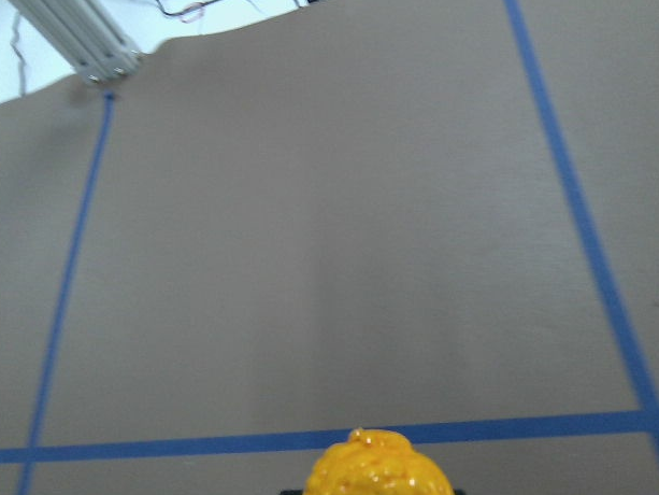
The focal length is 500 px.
Query: What's the difference between how far the spot at [284, 237] is and how far the spot at [597, 234] is from the camera? Give it in m. Format: JSON
Result: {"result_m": 0.111}
Query: How far away from the viewer does the spot at [405, 169] sit? Give it in m. Format: JSON
Result: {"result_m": 0.395}
Query: Determine the distance from the spot at [405, 169] to the spot at [284, 237]. Give it in m. Format: JSON
Result: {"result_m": 0.114}
Query: Which has the lower depth value, the spot at [390, 121] or the spot at [392, 366]? Format: JSON
Result: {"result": "spot at [392, 366]"}
Query: Distance of the spot at [542, 68] from the lens? Give it in m. Format: JSON
Result: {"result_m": 0.382}
Query: Report the point-to-point distance between the spot at [392, 366] and the spot at [597, 234]. Give it in m. Format: JSON
Result: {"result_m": 0.152}
Query: From this vantage point, how far off is the spot at [425, 211]? Give it in m. Format: JSON
Result: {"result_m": 0.370}
